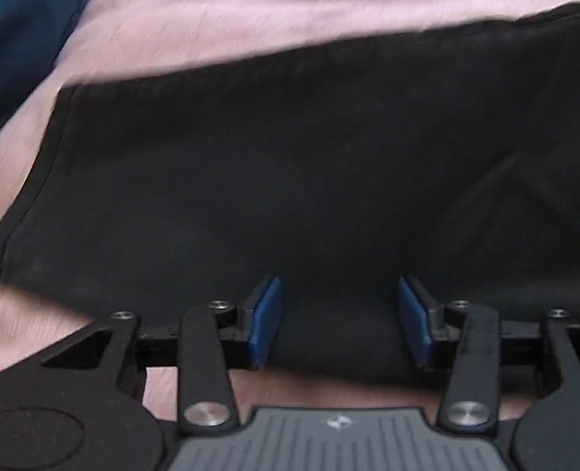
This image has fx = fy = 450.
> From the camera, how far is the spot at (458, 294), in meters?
Approx. 0.147 meters.
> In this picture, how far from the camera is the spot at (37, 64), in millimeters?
Approx. 302 millimeters.
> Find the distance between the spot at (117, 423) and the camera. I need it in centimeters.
Approx. 6.1 centimeters.
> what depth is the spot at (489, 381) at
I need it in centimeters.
Approx. 6.9 centimeters.
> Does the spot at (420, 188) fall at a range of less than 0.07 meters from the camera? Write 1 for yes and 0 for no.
0
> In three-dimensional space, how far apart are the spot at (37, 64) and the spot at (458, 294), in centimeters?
Approx. 34.6 centimeters.
